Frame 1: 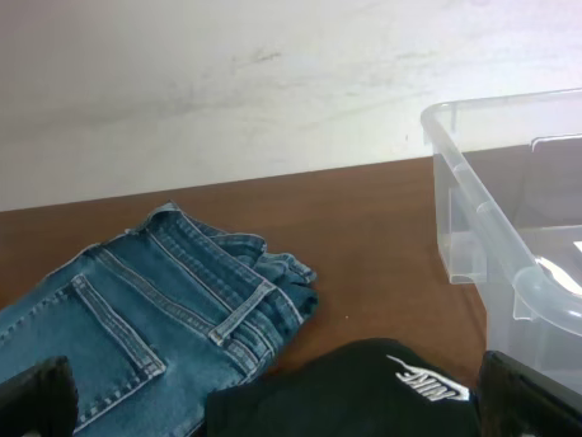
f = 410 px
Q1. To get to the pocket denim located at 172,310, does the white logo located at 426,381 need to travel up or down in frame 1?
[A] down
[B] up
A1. [B]

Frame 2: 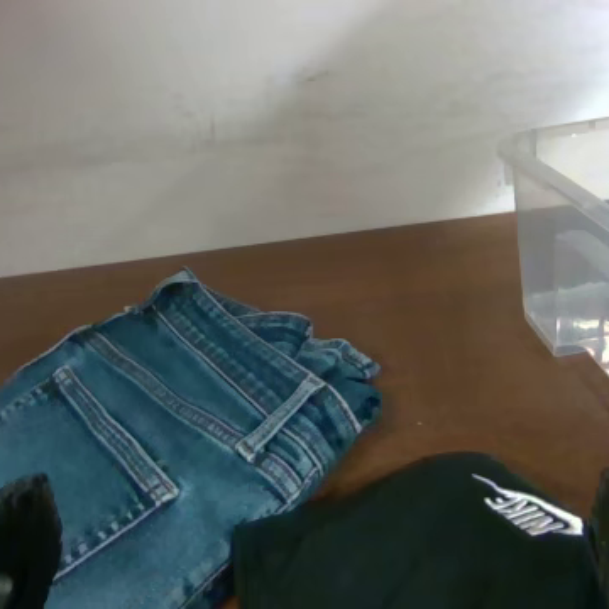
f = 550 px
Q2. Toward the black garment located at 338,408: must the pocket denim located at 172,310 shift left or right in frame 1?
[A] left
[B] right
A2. [B]

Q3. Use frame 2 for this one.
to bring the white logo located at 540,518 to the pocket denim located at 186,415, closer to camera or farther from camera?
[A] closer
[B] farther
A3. [B]

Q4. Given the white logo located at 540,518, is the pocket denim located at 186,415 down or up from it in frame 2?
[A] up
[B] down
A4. [A]

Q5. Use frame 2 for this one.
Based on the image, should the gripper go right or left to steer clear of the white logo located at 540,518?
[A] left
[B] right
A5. [A]

